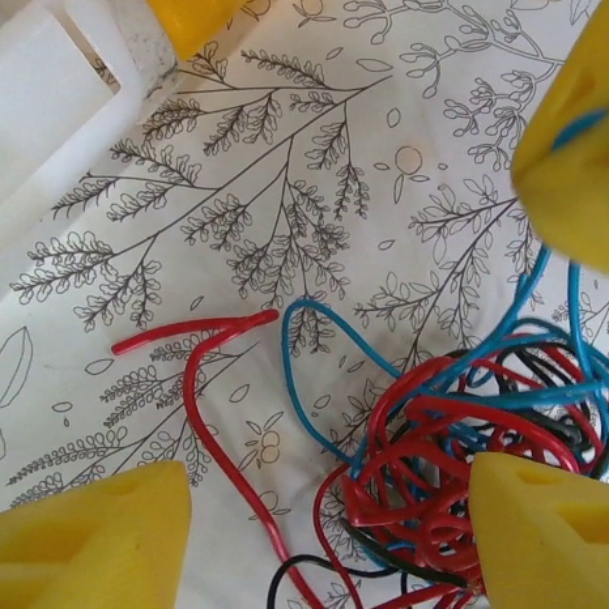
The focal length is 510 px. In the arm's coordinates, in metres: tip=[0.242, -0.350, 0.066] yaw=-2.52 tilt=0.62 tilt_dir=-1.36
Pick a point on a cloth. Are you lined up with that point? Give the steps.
Cloth: at (327, 158)
Where the gripper would land, going straight down: (278, 439)
Gap right in the picture: about 0.014 m
Gap up in the picture: about 0.081 m
Picture right, in the arm's axes = (cos(yaw), sin(yaw)) = (cos(-2.52), sin(-2.52)) = (-0.813, -0.582)
Picture up, in the arm's axes = (-sin(yaw), cos(yaw)) = (0.582, -0.813)
Move = gap right * picture right + gap up * picture up = 0.014 * (-0.813, -0.582) + 0.081 * (0.582, -0.813) = (0.036, -0.074) m
Goal = tip + move = (0.242, -0.350) + (0.036, -0.074) = (0.278, -0.424) m
Length of the move = sqrt(0.036^2 + (-0.074)^2) = 0.082 m
Lined up (within 0.02 m)? 0.082 >= 0.02, so no
